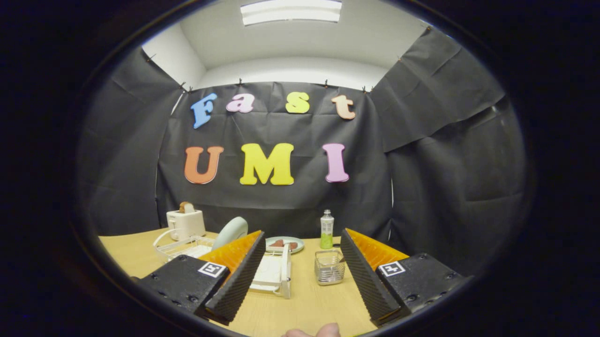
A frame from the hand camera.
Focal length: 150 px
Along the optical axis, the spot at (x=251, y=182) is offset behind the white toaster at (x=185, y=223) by 17.1 inches.
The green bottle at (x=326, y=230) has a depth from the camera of 23.9 inches.
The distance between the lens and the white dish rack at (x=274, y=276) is 12.7 inches.
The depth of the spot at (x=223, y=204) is 34.0 inches.
